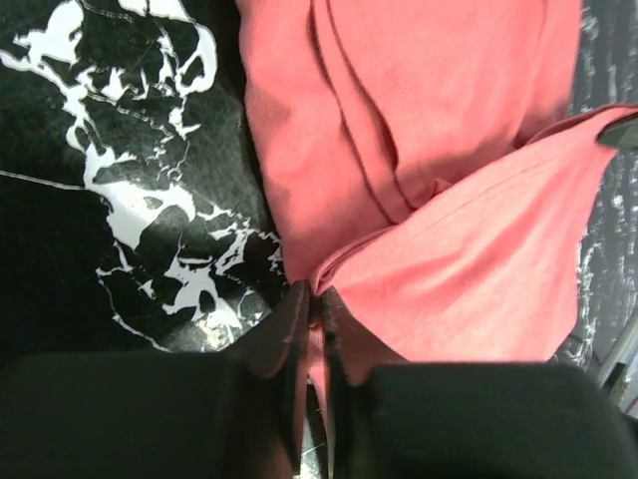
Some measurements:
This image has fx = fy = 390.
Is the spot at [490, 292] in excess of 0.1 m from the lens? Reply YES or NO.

YES

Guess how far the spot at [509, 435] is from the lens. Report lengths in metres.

0.030 m

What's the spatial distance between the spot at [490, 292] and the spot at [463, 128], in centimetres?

9.9 cm

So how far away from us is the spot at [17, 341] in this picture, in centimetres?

11.1 cm

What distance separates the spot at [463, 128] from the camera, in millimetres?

196 mm

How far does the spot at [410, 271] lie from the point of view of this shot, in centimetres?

18.5 cm

